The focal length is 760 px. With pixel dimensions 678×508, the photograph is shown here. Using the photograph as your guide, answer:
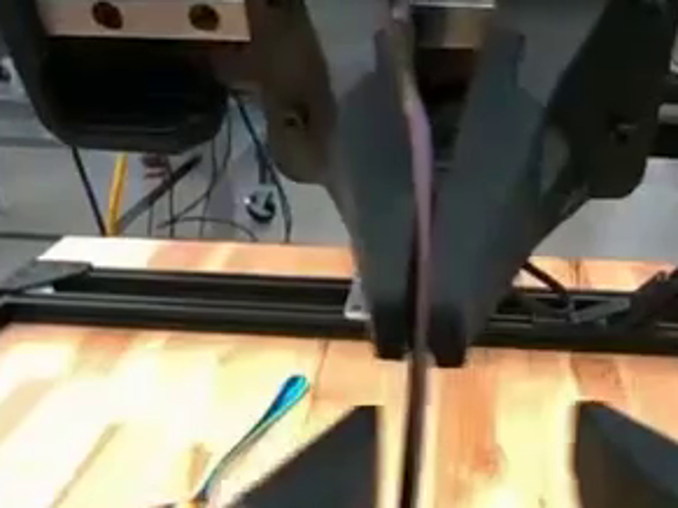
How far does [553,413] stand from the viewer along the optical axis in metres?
0.508

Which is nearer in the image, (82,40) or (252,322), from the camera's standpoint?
(82,40)

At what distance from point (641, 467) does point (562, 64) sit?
60 millimetres

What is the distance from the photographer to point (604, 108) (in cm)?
13.5

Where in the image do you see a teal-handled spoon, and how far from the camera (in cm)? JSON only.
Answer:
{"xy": [215, 476], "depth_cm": 46.4}

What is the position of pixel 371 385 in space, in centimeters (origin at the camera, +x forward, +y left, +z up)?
(55.2, -2.5, -9.7)

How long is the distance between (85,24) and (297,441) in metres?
0.373

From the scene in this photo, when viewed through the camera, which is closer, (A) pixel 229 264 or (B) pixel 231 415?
(B) pixel 231 415

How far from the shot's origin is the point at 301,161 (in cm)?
15.6

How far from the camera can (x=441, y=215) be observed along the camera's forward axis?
0.310 feet

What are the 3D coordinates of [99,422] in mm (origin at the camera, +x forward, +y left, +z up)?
(523, 162, -116)

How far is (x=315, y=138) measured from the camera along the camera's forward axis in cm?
15.1

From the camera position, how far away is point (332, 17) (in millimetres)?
120

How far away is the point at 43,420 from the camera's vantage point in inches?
20.83

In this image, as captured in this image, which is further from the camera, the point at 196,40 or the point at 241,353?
the point at 241,353

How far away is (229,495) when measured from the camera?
0.448 metres

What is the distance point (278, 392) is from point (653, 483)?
485 millimetres

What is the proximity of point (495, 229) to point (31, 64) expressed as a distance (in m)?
0.114
